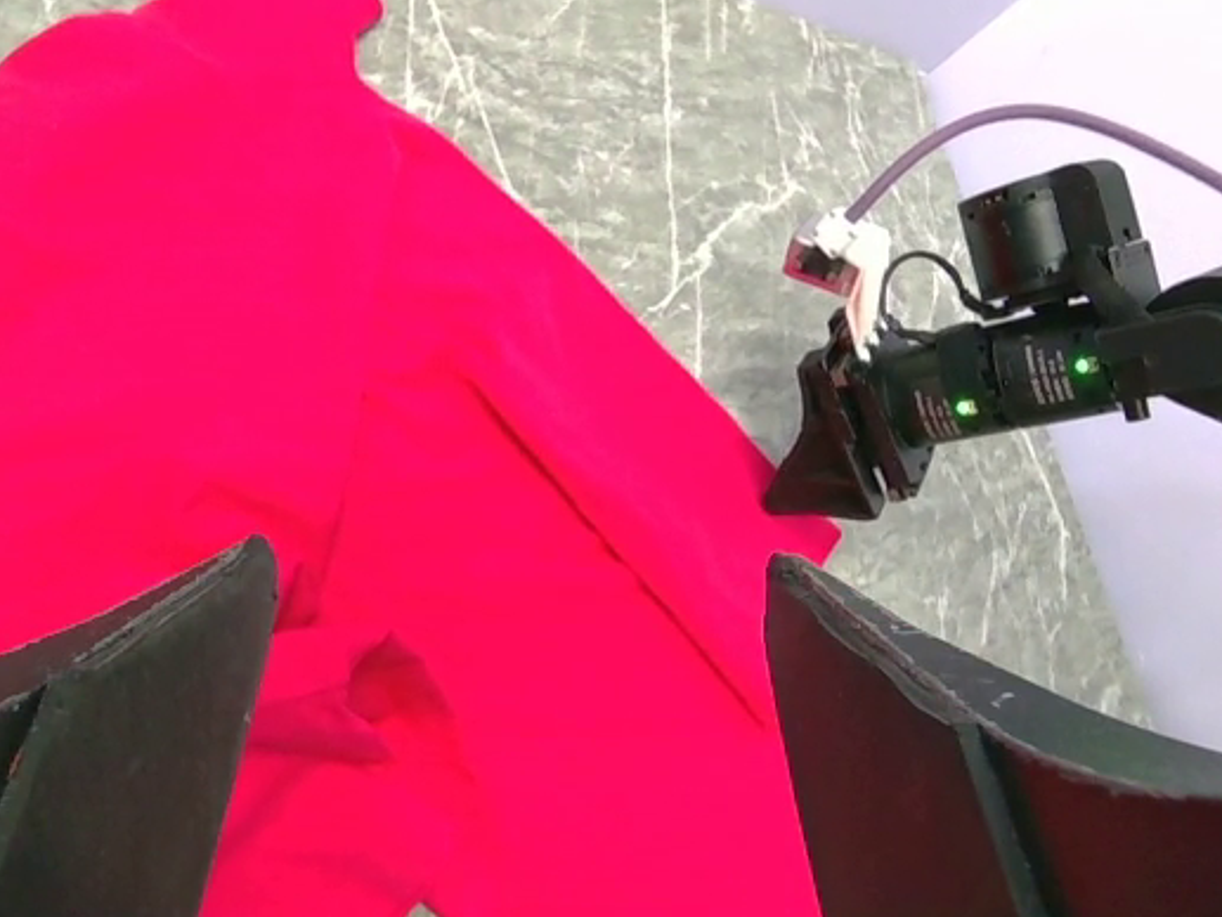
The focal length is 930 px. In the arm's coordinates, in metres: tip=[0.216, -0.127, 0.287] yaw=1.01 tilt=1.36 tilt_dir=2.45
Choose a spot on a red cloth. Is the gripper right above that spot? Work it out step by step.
Red cloth: pixel (183, 301)
Spot straight below the gripper: (168, 754)
Offset right in the image ~ -0.030 m
Offset up in the image ~ 0.198 m
Image right, in the arm's axes = (cos(yaw), sin(yaw)) = (cos(1.01), sin(1.01)) = (0.532, 0.847)
Image up, in the arm's axes = (-sin(yaw), cos(yaw)) = (-0.847, 0.532)
Move = offset right * image right + offset up * image up = -0.030 * (0.532, 0.847) + 0.198 * (-0.847, 0.532) = (-0.184, 0.080) m
Goal = tip + move = (0.216, -0.127) + (-0.184, 0.080) = (0.032, -0.047) m
Length of the move = sqrt((-0.184)**2 + 0.080**2) = 0.201 m
Lined up (within 0.02 m)? 0.201 >= 0.02, so no
